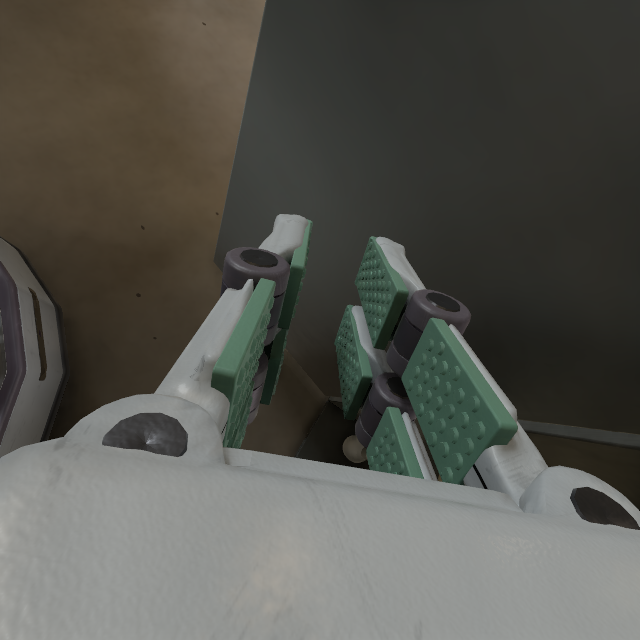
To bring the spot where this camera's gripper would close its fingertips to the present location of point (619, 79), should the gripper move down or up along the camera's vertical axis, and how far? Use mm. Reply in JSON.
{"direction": "up", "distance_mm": 91}

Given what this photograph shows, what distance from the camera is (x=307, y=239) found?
0.111 m

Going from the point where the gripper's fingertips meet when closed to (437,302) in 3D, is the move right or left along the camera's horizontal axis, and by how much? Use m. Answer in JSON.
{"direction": "right", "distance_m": 0.028}

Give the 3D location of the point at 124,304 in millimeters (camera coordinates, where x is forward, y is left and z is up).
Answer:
(735, 404, 32)

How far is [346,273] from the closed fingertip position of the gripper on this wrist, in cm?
26.6

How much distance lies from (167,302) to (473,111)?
0.710m

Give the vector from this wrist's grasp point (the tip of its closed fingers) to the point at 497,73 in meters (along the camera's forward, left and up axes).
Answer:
(0.040, -0.082, 0.113)

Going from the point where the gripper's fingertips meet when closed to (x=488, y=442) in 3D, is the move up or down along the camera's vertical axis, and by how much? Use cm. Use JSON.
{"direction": "down", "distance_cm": 2.5}

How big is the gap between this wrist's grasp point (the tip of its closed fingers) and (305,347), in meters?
0.553

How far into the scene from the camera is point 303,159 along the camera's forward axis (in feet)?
1.040

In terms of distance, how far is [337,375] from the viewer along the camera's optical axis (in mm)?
645

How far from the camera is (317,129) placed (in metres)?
0.280

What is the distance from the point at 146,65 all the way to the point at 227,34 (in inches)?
9.16

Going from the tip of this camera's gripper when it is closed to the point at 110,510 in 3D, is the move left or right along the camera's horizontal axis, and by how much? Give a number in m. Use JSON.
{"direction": "left", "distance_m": 0.019}

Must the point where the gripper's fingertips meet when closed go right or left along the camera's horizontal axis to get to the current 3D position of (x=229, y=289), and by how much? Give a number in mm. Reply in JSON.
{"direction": "left", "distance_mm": 23}

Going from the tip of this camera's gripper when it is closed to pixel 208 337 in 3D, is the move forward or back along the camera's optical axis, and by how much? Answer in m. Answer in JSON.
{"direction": "back", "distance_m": 0.066}

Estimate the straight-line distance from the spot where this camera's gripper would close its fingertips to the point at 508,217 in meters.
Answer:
0.148

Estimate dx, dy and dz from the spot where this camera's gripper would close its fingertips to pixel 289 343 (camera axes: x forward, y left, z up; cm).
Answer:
(61.4, 6.6, -5.3)

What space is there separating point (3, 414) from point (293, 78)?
1.659 ft

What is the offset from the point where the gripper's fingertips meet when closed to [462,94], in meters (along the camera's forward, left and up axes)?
(0.057, -0.073, 0.114)
